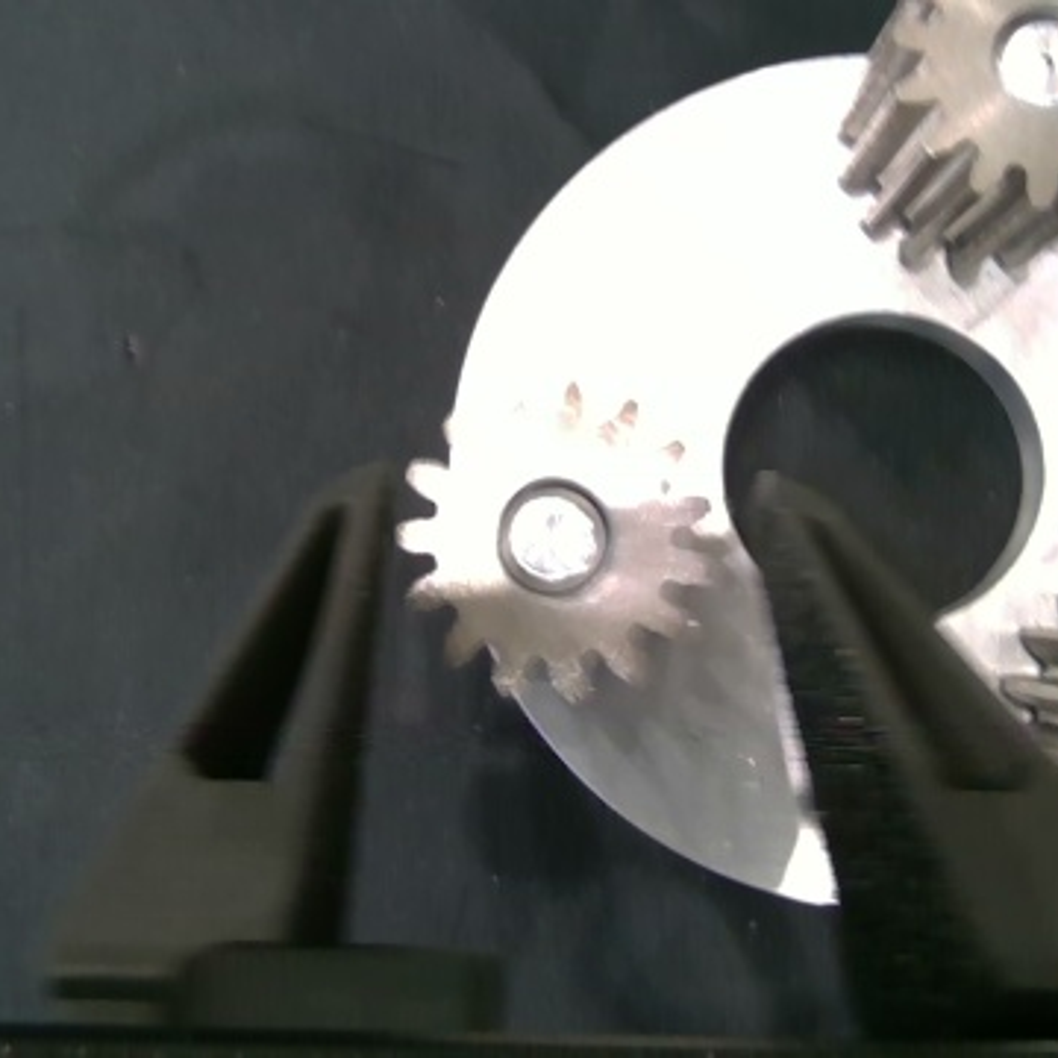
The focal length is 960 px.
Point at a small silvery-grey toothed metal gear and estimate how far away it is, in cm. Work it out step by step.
Pixel: (553, 539)
Edges: (414, 591), (706, 503)
Apparent size = sqrt((706 - 414)^2 + (591 - 503)^2) = 305 px
True size ≈ 3.9 cm
Depth = focal length * true size / apparent size = 960 * 3.9 / 305 = 12.3 cm
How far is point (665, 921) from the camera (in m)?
0.16
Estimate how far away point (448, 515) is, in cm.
12.0
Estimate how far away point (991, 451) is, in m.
0.16
